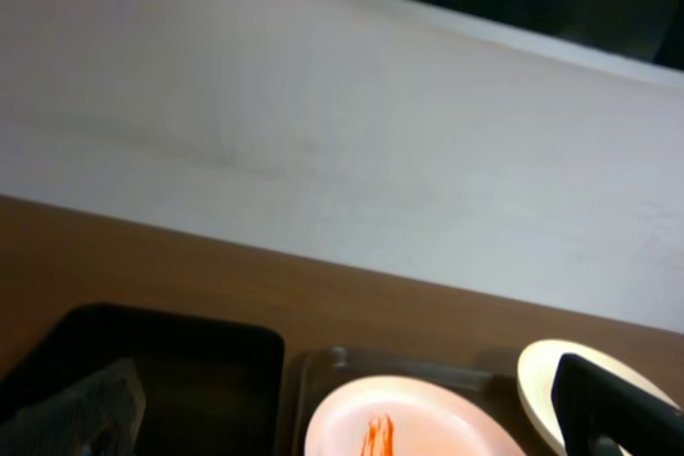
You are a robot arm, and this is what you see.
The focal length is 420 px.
Question: Quick check: if the gripper pushes 500mm straight ahead, do the fingertips go beyond the smaller dark tray at pixel column 337, row 365?
Answer: yes

Question: is the claw on the left of the smaller dark tray at pixel column 337, row 365?
Answer: no

Question: I need the gripper to get away from the plate at pixel column 391, row 419. In the image, should it go down or up?
Answer: up

